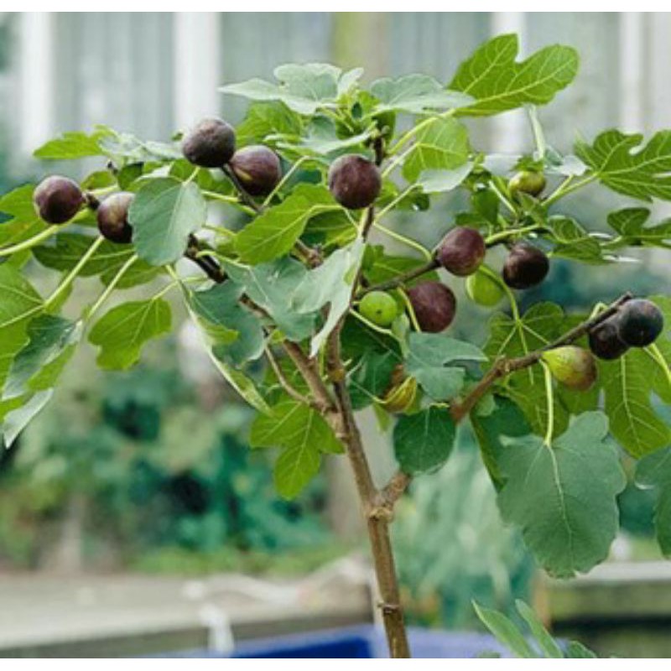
So how long's the unripe green fig at (x=572, y=366) in metres?
0.05 metres
how wide would u say the ripe purple fig at (x=354, y=181) is
(Unit: metres)
0.05 metres
Can I get the width of the green leaf at (x=564, y=495) in metres?
0.10 metres
